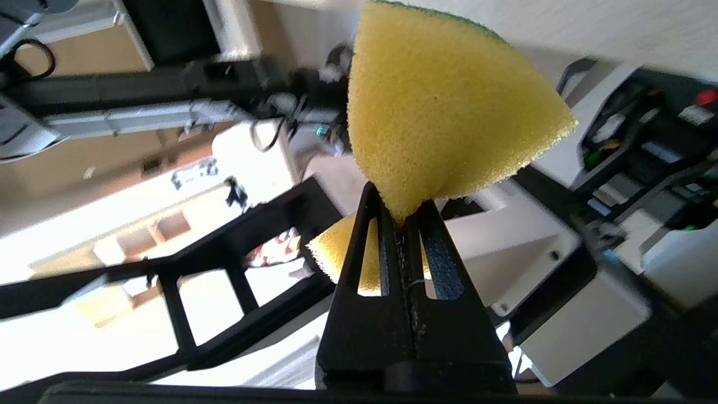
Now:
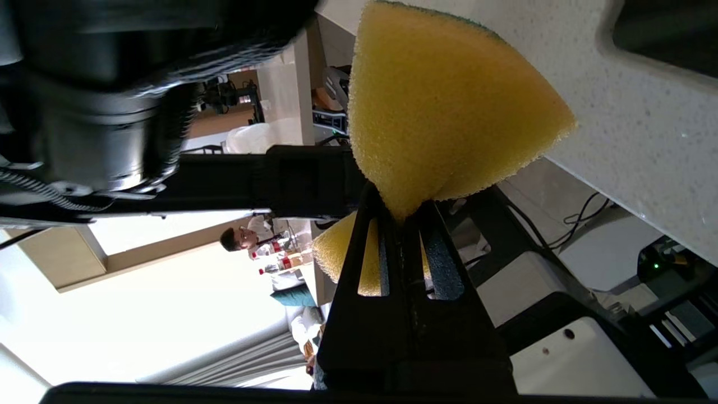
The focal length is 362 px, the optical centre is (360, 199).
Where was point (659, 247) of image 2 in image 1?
[592, 137]
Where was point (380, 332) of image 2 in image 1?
on the gripper
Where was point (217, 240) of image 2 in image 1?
hidden
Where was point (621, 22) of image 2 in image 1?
out of view
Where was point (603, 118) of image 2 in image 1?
out of view
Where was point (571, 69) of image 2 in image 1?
out of view
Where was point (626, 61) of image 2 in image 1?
out of view
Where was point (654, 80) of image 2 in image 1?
out of view
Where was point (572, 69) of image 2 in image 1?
out of view
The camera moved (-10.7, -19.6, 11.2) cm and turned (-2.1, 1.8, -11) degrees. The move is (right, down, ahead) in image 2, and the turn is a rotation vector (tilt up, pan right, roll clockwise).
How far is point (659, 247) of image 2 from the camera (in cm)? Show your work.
Same point in image 1: (592, 137)
Lens distortion: small
With the camera's turn undone = (592, 137) rotated by (2.1, -1.8, 11) degrees = (586, 168)
Shift in y = 168 - 247 = -79 px
Pixels from centre = 168 - 199 = -31 px
Depth = (focal length * move down - pixels from centre * move ahead) / shift = (362 * (-19.6) - (-31) * 11.2) / (-79) = (-7095.2 - (-347.2)) / (-79) = -6748 / (-79) = 85.4 cm
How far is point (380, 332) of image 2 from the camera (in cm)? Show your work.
Same point in image 1: it moves with the camera, so can't triangulate
Depth by eye ~ 7.6 cm
